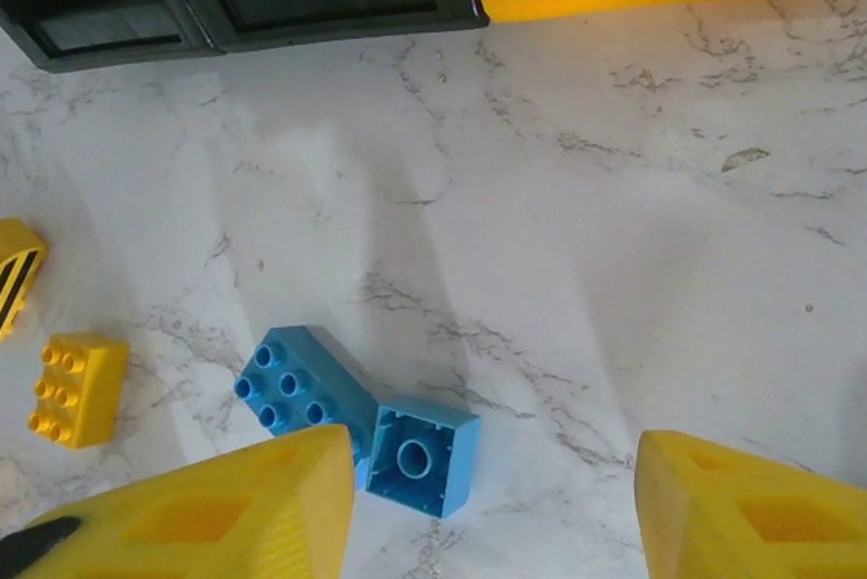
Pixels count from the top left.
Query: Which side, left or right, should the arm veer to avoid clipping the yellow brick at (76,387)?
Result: right
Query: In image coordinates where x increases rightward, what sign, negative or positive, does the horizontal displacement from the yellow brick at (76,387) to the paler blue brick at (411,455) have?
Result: positive
